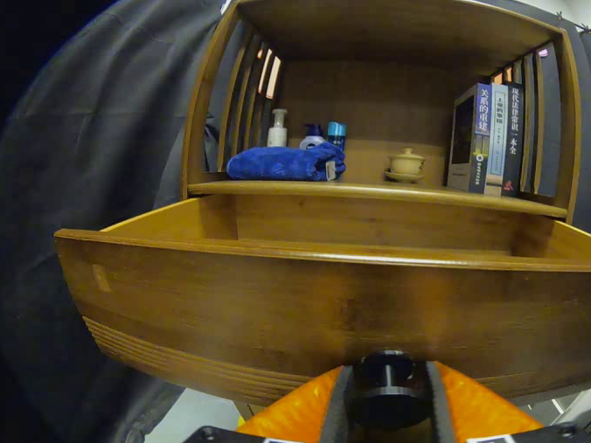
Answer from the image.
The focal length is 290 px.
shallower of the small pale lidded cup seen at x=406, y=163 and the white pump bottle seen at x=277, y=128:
The small pale lidded cup
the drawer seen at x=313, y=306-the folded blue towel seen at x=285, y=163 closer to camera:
The drawer
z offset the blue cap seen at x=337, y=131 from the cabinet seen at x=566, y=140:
402 mm
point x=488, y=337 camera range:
114 mm
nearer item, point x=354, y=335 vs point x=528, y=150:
Point x=354, y=335
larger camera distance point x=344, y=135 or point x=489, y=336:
Point x=344, y=135
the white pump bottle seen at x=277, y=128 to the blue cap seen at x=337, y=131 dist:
154 mm
